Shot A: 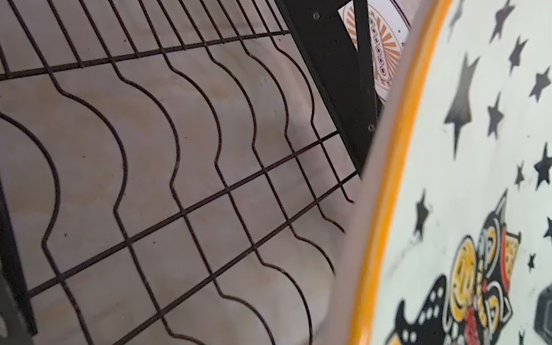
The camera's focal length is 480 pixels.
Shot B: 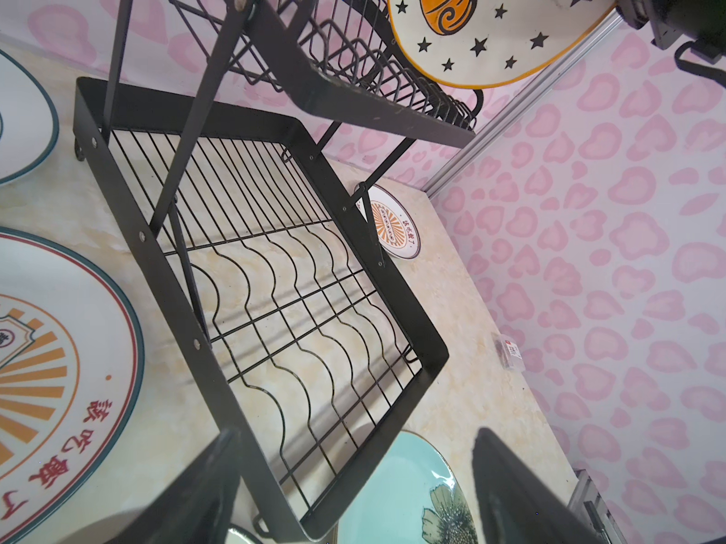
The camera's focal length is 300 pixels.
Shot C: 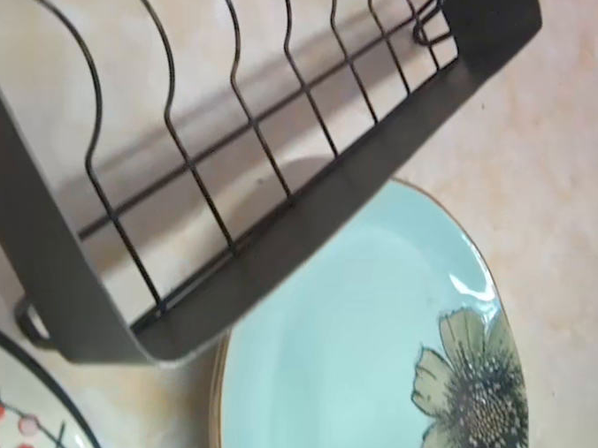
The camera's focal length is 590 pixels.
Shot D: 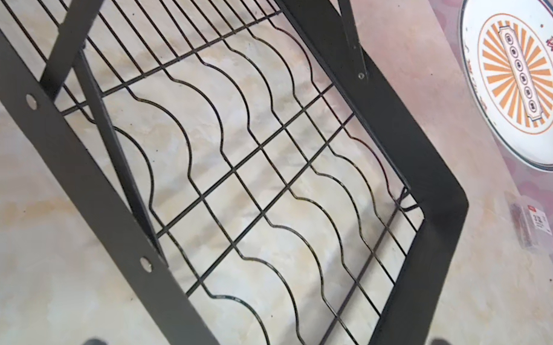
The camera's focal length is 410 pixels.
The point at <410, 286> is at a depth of 35.1cm.
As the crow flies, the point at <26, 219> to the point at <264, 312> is 15.9cm.
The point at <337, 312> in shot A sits 7.6cm from the camera.
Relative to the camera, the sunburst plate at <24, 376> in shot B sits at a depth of 19.8cm.
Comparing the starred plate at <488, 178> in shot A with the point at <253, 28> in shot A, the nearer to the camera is the starred plate at <488, 178> in shot A.
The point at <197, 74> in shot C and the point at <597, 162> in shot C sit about 40.1cm from each other.
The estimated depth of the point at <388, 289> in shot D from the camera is 36.0cm.
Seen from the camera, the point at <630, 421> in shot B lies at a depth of 62.0cm.
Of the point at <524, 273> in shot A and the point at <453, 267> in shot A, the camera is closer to the point at <453, 267> in shot A.
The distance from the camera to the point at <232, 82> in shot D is 33.6cm.
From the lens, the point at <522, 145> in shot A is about 15.6cm away.
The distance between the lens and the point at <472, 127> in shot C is 39.1cm.
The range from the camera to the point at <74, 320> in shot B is 22.6cm.
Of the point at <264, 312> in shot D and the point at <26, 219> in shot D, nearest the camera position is the point at <26, 219> in shot D.
